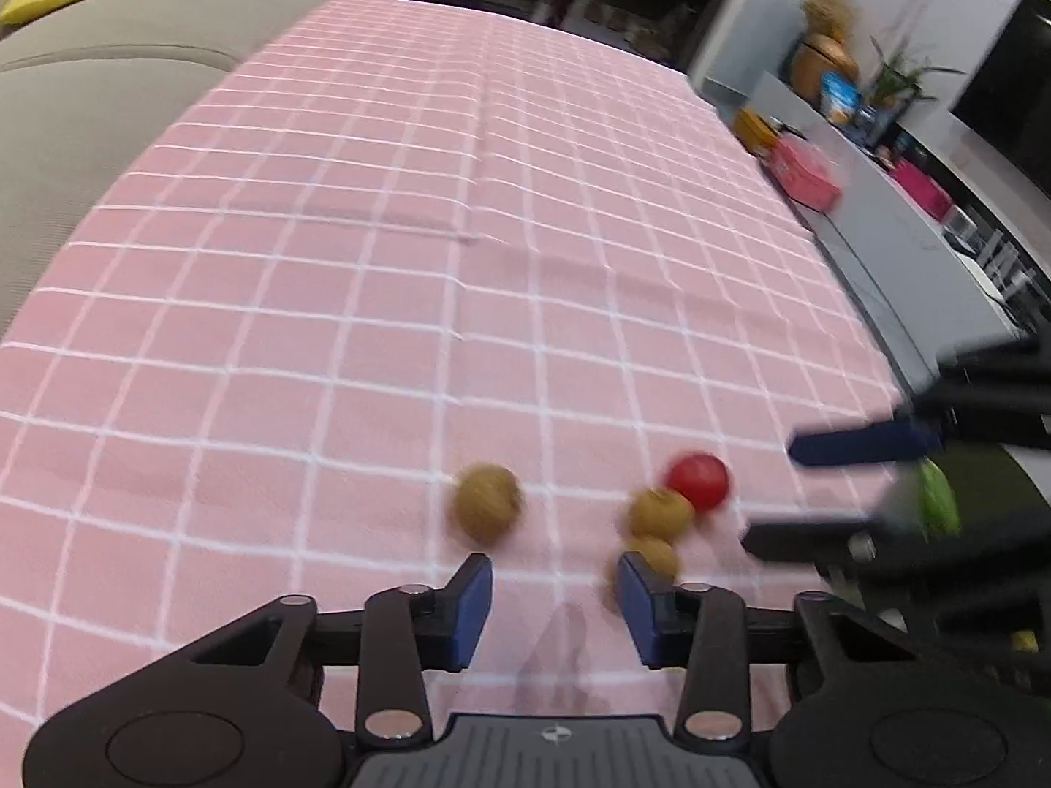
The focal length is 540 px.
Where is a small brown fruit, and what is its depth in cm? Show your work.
Location: (489, 501)
Opposite edges: (460, 527), (512, 474)
Apparent span = sqrt((512 - 460)^2 + (527 - 474)^2) = 74 px
Physical span: about 2.6 cm
Depth = focal length * physical span / apparent span = 540 * 2.6 / 74 = 19.0 cm
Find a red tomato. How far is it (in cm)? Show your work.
Location: (700, 477)
Opposite edges: (676, 459), (724, 499)
Apparent span = sqrt((724 - 676)^2 + (499 - 459)^2) = 62 px
Physical span: about 2.7 cm
Depth = focal length * physical span / apparent span = 540 * 2.7 / 62 = 23.5 cm
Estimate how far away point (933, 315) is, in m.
1.33
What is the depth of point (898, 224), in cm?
145.3
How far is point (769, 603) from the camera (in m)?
0.22
